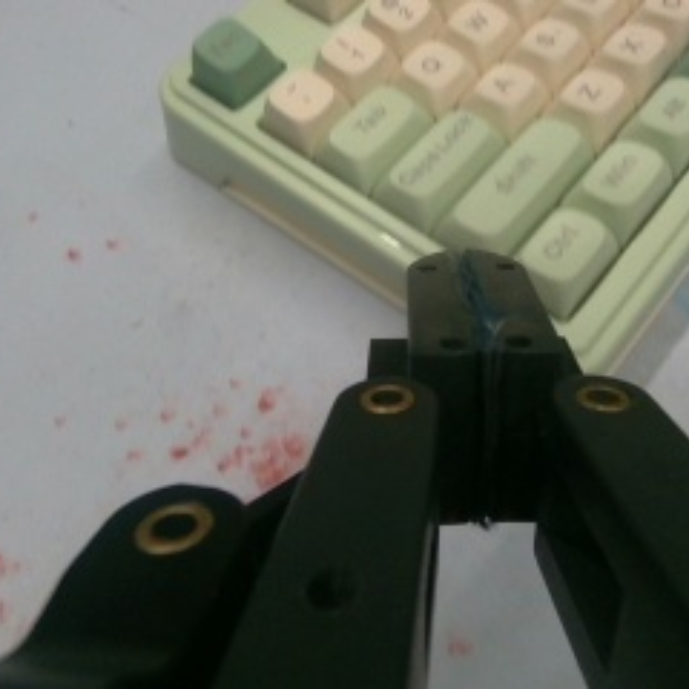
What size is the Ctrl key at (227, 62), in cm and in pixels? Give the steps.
True size ~ 2.0 cm
Opposite edges: (201, 33), (255, 93)
Apparent size = sqrt((255 - 201)**2 + (93 - 33)**2) = 81 px
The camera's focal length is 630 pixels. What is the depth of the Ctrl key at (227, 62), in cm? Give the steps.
Depth = focal length * true size / apparent size = 630 * 2.0 / 81 = 15.6 cm
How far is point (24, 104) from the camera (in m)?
0.219
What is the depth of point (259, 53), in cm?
16.1
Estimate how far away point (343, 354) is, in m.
0.161
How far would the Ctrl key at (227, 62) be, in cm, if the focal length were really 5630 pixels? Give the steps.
Depth = focal length * true size / apparent size = 5630 * 2.0 / 81 = 139.0 cm
